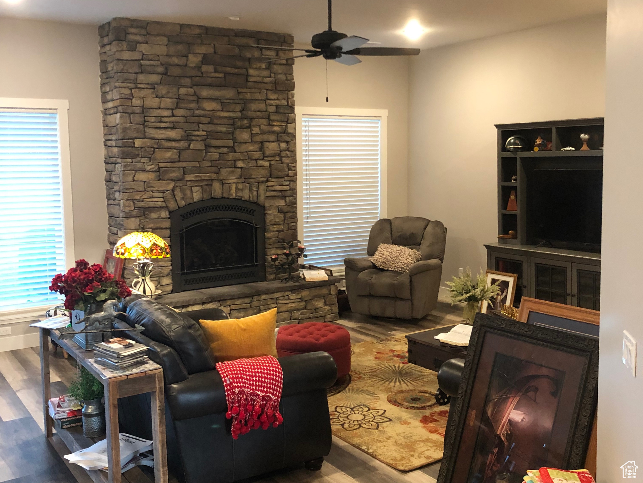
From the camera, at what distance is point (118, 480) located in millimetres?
3166

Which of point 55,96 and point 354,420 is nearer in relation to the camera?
point 354,420

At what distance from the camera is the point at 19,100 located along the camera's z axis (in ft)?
19.3

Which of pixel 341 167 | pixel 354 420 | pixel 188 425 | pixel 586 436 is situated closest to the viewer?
pixel 586 436

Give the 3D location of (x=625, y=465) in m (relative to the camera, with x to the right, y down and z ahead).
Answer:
(0.87, 0.63, 1.78)

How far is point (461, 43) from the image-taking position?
24.6 ft

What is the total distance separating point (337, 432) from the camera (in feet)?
13.5

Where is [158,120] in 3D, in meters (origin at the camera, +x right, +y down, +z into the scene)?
(-1.58, -1.17, 6.09)

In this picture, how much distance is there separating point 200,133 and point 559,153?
3.59 meters

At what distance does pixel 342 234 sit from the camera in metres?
8.04

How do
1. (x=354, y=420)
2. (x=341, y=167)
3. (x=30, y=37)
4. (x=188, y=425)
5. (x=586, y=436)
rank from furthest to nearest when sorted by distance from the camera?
(x=341, y=167) → (x=30, y=37) → (x=354, y=420) → (x=188, y=425) → (x=586, y=436)

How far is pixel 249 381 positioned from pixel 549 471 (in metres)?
1.64

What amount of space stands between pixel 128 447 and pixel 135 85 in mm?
3657

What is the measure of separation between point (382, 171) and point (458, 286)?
3841 millimetres

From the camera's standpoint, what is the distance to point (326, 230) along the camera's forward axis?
7887 millimetres

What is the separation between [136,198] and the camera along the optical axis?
6.03 metres

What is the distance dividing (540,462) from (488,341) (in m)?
0.57

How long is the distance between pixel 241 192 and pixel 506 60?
3324 mm

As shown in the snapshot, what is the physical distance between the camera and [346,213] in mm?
8039

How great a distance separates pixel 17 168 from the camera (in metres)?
5.98

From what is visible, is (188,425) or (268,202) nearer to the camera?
(188,425)

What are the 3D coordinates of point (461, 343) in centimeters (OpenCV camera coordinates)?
(97, 70, 434)
